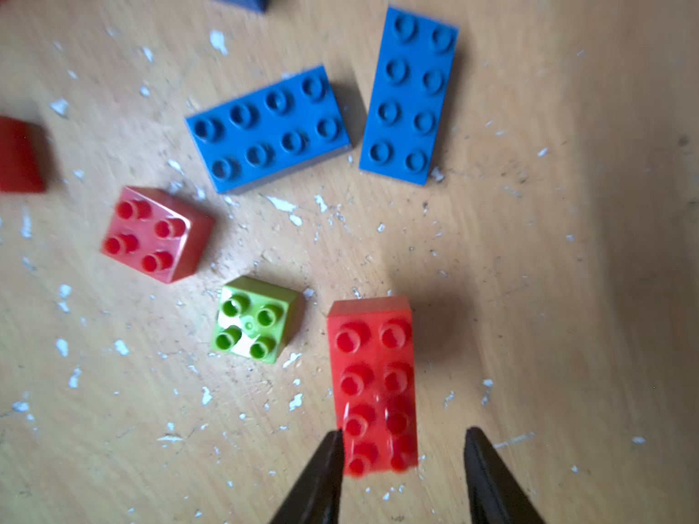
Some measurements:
lateral and vertical end effector move to the square red plastic brick at pixel x=157, y=235 = 105 mm left; 41 mm up
the lime green brick at pixel x=258, y=305 left-right relation to gripper = Left
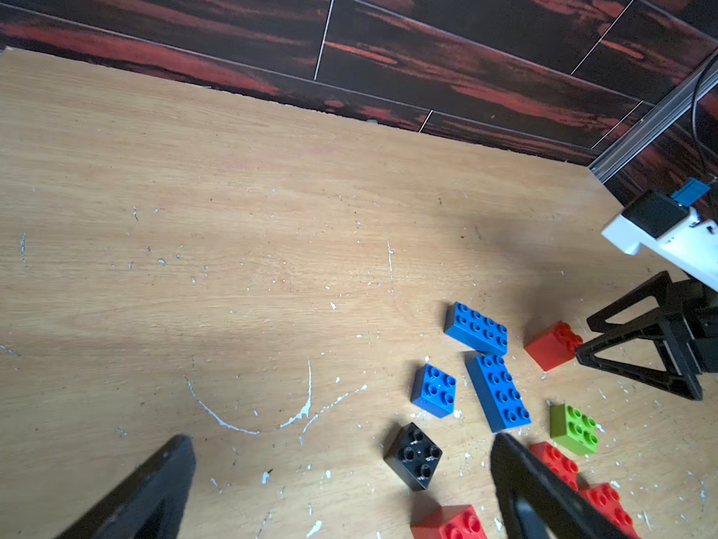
lateral and vertical end effector move to the black square at pixel x=413, y=456 = 61 mm right; 128 mm down
the lime green square at pixel x=573, y=425 left-right relation to gripper = Right
